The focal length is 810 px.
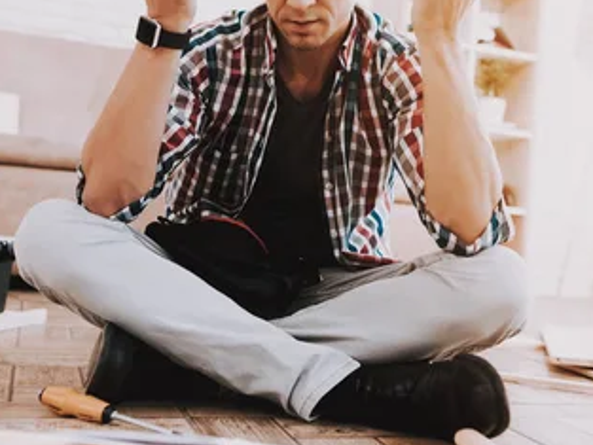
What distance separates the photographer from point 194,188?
53.3 inches

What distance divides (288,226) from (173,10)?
0.41 meters

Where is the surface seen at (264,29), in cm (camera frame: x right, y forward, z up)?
(-5, 131, 32)

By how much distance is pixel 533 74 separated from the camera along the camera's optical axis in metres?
3.30

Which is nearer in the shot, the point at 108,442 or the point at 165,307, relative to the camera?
the point at 108,442

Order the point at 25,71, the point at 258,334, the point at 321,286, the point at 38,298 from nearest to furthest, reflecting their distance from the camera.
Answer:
1. the point at 258,334
2. the point at 321,286
3. the point at 38,298
4. the point at 25,71

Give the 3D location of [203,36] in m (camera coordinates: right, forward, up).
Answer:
(-0.15, 1.30, 0.30)

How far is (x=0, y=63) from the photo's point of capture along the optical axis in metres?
2.99

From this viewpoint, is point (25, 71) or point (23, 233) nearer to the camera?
point (23, 233)

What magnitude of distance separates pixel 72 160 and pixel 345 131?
1293 millimetres

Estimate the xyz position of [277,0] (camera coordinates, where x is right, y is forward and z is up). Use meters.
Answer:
(-0.03, 1.18, 0.33)

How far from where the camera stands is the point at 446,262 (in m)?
1.17

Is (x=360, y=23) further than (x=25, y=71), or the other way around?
(x=25, y=71)

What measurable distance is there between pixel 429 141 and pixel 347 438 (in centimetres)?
42

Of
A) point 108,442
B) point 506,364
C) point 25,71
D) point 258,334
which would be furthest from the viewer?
point 25,71

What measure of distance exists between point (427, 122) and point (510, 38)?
2506mm

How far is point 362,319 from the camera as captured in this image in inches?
45.7

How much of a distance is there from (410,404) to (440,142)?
36 centimetres

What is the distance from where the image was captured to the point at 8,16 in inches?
129

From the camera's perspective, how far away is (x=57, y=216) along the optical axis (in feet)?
3.84

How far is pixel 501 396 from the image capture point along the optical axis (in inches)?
39.8

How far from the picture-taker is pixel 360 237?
1.36 m

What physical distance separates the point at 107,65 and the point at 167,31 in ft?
6.82
